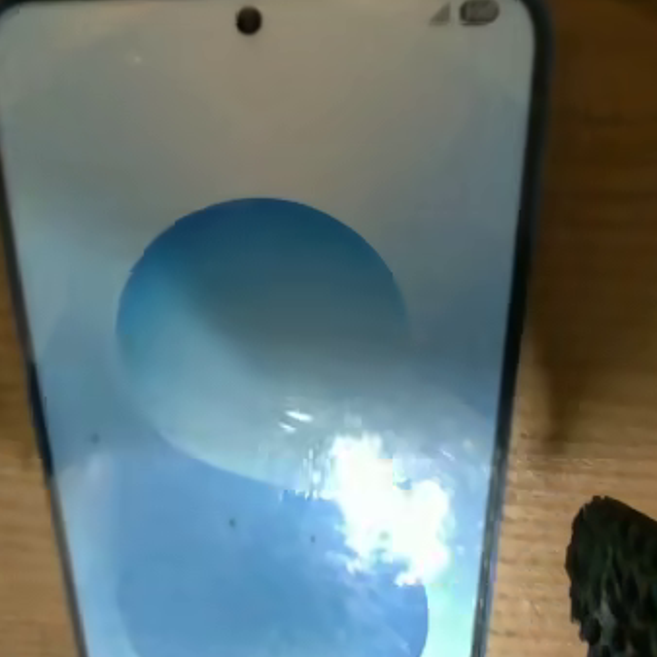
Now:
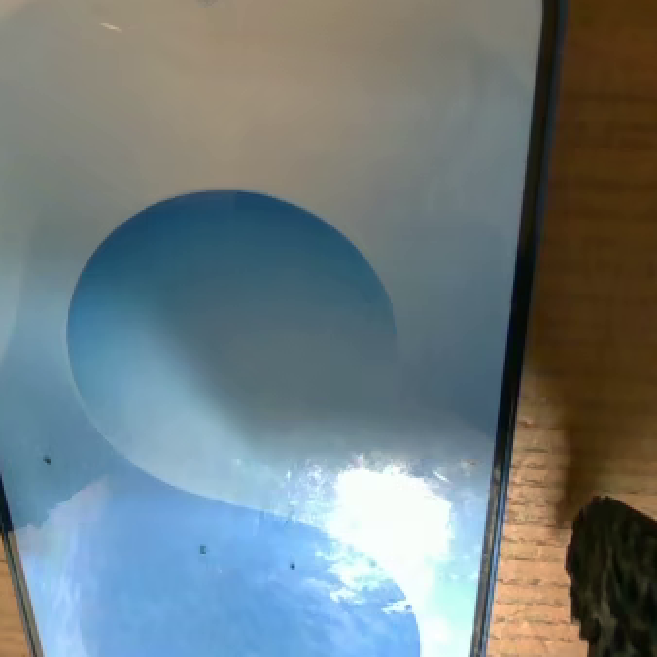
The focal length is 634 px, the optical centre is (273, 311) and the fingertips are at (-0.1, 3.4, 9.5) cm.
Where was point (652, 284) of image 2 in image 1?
[638, 285]
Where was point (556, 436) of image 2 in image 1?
[551, 423]
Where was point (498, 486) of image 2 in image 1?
[498, 468]
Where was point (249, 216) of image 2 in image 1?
[283, 220]
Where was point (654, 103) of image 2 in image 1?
[635, 124]
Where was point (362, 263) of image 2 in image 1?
[380, 264]
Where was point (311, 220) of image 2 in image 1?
[337, 225]
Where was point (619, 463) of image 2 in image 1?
[609, 447]
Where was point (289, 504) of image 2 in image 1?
[311, 480]
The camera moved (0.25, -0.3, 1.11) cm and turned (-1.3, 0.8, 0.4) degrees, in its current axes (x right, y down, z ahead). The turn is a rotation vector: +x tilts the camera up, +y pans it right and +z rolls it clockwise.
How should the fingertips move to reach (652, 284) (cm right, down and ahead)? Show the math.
Match in image 1: (638, 285)
Lens distortion: small
With the camera's turn undone = (638, 285) rotated by (1.3, -0.8, -0.4) degrees = (627, 268)
Disparity in x = 627 - 652 = -25 px
Pixels from centre = 627 - 273 = 354 px
Depth = (focal length · move right - pixels from centre · move ahead) / disparity = (634 · 0.25 - 354 · 1.11) / (-25) = (158.5 - 392.94) / (-25) = -234.44 / (-25) = 9.4 cm
Right of the camera = (x - centre x) · depth / focal length = (652 - 273) · 9.4 / 634 = 5.6 cm
Down from the camera = (y - centre y) · depth / focal length = (284 - 311) · 9.4 / 634 = -0.4 cm
From the fingertips = (right, down, depth) - fingertips = (5.6, -0.4, 9.4) - (-0.1, 3.4, 9.5) = (5.7, -3.8, -0.1) cm
Between the fingers? no
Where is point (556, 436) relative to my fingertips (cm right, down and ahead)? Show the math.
Match in image 1: (551, 423)
Lens distortion: small
With the camera's turn undone = (551, 423) rotated by (1.3, -0.8, -0.4) degrees = (540, 406)
Disparity in y = 406 - 436 = -30 px
Pixels from centre = 406 - 311 = 95 px
Depth = (focal length · move down - pixels from centre · move ahead) / disparity = (634 · (-0.3) - 95 · 1.11) / (-30) = (-190.2 - 105.45) / (-30) = -295.65 / (-30) = 9.9 cm
Right of the camera = (x - centre x) · depth / focal length = (556 - 273) · 9.9 / 634 = 4.4 cm
Down from the camera = (y - centre y) · depth / focal length = (436 - 311) · 9.9 / 634 = 2.0 cm
From the fingertips = (right, down, depth) - fingertips = (4.4, 2.0, 9.9) - (-0.1, 3.4, 9.5) = (4.5, -1.4, 0.4) cm
Between the fingers? maybe
